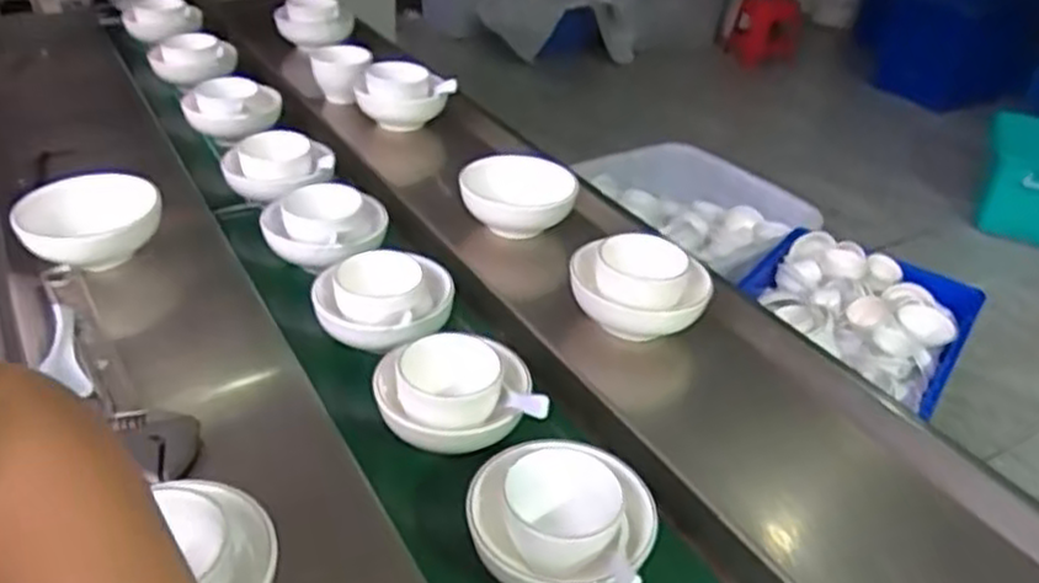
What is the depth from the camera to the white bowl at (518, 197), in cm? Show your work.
Opposite edges: (459, 190), (579, 190)
Real size across the view ≈ 12.4 cm
Apparent size = 579 − 459 = 120 px
Focal length ≈ 830 px
Depth = focal length × real size ÷ apparent size = 830 × 12.4 ÷ 120 = 85.8 cm
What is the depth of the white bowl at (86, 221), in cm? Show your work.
Opposite edges: (12, 228), (162, 206)
Real size across the view ≈ 13.9 cm
Apparent size = √((162 − 12)² + (228 − 206)²) = 152 px
Depth = focal length × real size ÷ apparent size = 830 × 13.9 ÷ 152 = 75.9 cm
